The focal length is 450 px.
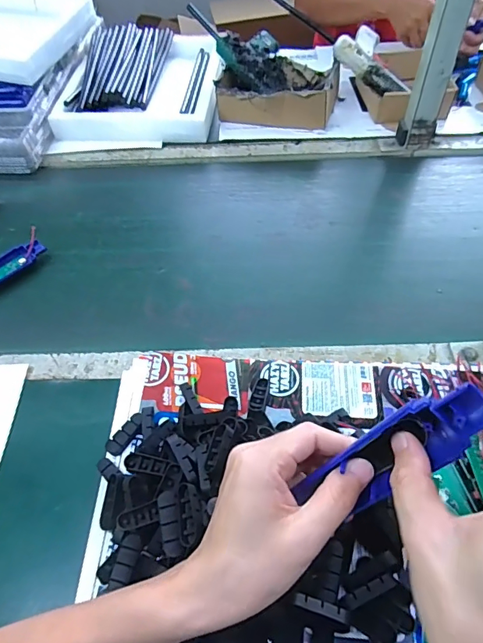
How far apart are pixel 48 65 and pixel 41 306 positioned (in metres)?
0.545

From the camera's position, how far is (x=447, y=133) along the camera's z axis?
2.674 ft

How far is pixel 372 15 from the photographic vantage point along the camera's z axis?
0.955 meters

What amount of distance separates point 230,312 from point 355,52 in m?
0.580

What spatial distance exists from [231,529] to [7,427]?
13.31 inches

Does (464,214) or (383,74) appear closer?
(464,214)

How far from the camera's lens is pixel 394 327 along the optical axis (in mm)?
559

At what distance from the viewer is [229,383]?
0.498 metres

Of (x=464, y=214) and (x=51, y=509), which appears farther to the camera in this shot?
(x=464, y=214)

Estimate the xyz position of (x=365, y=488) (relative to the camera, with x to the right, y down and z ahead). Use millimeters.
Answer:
(75, 101, 270)

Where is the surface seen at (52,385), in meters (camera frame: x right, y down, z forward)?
(-0.219, 0.074, 0.517)

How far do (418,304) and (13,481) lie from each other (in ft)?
1.675

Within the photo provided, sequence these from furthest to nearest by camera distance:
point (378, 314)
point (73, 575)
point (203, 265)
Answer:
point (203, 265), point (378, 314), point (73, 575)

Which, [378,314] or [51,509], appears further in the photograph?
[378,314]

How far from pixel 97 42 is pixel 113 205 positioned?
498 mm

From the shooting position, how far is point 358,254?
64.9 centimetres

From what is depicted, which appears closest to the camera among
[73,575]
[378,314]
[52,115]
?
[73,575]

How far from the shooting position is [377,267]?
634mm

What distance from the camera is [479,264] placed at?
0.623 m

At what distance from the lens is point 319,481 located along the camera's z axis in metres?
0.271

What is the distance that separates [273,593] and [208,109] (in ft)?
2.612

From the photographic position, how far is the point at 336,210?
713 mm

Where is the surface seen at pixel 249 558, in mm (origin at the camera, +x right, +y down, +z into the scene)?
(5, 133, 249)
